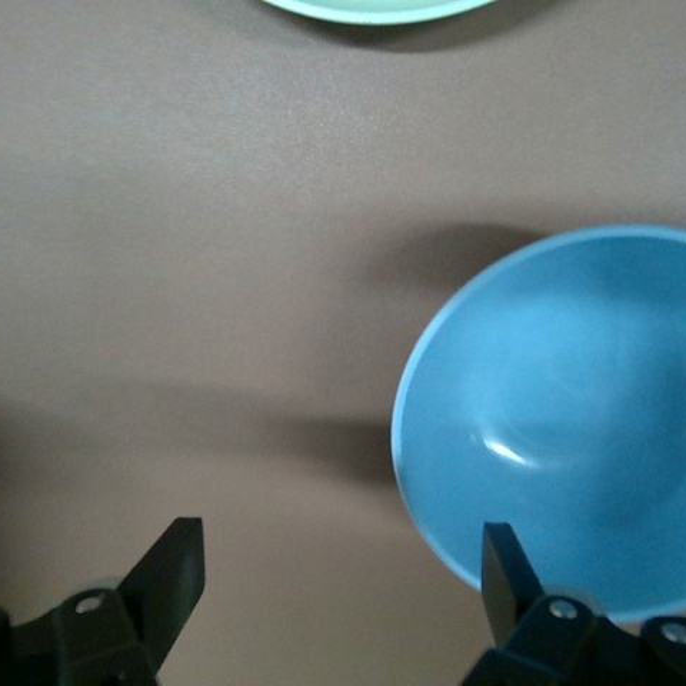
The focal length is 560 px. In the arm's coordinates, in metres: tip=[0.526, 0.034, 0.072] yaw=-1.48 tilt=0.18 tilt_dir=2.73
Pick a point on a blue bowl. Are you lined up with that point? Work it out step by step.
Blue bowl: at (616, 396)
Spot straight below the gripper: (369, 447)
Gap right in the picture ≈ 0.098 m
Gap up in the picture ≈ 0.028 m
Picture right, in the arm's axes = (cos(yaw), sin(yaw)) = (cos(-1.48), sin(-1.48)) = (0.091, -0.996)
Picture up, in the arm's axes = (-sin(yaw), cos(yaw)) = (0.996, 0.091)
Move = gap right × picture right + gap up × picture up = 0.098 × (0.091, -0.996) + 0.028 × (0.996, 0.091) = (0.037, -0.095) m
Target = tip + move = (0.526, 0.034) + (0.037, -0.095) = (0.563, -0.061) m
Length of the move = √(0.037² + (-0.095)²) = 0.102 m
Lined up (within 0.02 m)? 0.102 ≥ 0.02, so no
